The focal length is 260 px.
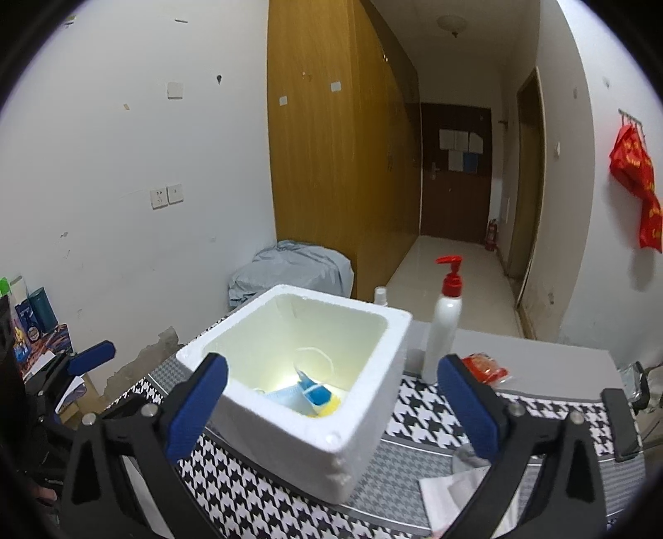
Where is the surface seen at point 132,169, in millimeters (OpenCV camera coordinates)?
(-835, -471, 741)

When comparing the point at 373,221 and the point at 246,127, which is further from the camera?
the point at 373,221

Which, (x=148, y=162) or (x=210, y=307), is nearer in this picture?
(x=148, y=162)

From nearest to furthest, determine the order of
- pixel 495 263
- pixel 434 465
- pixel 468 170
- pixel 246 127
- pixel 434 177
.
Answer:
pixel 434 465 → pixel 246 127 → pixel 495 263 → pixel 468 170 → pixel 434 177

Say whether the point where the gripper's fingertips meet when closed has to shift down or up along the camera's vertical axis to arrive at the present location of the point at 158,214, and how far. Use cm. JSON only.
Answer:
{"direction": "up", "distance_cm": 34.2}

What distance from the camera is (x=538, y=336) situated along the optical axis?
120.9 centimetres

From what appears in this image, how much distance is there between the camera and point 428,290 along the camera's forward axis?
85.44 inches

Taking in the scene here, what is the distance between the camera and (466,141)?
2.79 meters

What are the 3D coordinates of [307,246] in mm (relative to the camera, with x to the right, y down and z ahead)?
(-153, -228, 1592)

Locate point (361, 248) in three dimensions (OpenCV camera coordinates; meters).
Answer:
(0.186, -0.209, 1.565)

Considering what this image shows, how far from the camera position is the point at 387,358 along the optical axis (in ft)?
0.66

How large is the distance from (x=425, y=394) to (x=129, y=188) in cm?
120.5

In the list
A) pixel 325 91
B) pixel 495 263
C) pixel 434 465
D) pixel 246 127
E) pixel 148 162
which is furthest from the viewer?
pixel 495 263

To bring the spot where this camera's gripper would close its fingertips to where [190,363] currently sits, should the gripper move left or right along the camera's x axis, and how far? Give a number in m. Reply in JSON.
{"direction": "left", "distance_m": 0.128}

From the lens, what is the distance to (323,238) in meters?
1.55

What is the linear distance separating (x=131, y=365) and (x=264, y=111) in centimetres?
162.5

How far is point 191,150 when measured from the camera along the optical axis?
3.203 ft

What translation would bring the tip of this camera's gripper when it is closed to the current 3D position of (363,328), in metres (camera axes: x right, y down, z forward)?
(0.034, 0.014, 0.148)

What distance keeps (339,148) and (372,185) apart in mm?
385

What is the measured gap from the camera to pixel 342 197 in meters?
1.38

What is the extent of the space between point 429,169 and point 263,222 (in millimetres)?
2785

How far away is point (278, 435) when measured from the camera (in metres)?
0.15

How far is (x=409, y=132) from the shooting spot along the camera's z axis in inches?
94.02

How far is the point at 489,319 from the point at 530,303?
1.189 feet

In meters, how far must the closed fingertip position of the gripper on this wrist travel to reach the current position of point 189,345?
0.17

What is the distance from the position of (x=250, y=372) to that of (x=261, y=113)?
5.185ft

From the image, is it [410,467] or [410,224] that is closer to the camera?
[410,467]
